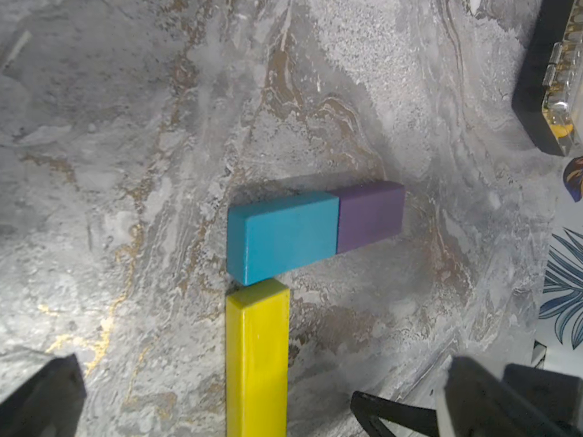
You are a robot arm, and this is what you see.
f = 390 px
The gap between the jaw tips and the purple block at (370, 216) is about 14 cm.
The forward distance from the fingertips along the approach axis to the long yellow block at (255, 380) is 6 cm.
The forward distance from the fingertips along the approach axis to the teal block at (281, 235) is 8 cm.
